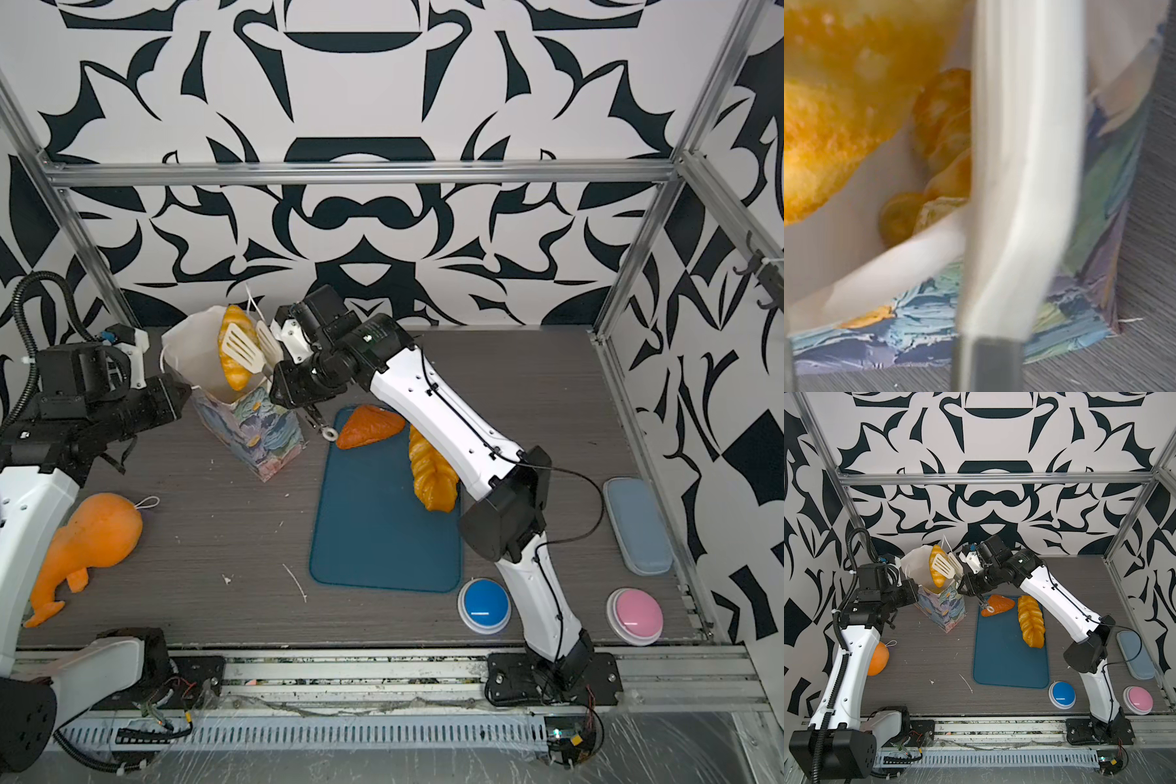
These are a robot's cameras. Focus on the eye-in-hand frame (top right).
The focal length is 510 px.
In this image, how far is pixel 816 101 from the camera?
10.3cm

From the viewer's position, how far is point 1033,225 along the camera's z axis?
0.221 ft

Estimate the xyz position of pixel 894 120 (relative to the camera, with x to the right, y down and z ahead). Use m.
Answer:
(-0.020, -0.015, 0.114)

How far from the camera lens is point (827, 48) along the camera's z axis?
0.318 ft

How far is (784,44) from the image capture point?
0.093 m

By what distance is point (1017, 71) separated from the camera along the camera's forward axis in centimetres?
7.0

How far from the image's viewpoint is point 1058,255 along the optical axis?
69 millimetres

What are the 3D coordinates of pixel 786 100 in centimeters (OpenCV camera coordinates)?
(-3.9, -1.8, 10.1)

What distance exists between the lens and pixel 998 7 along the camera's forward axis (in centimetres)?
7.4

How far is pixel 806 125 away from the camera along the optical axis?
105mm

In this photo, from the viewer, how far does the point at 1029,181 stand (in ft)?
0.222
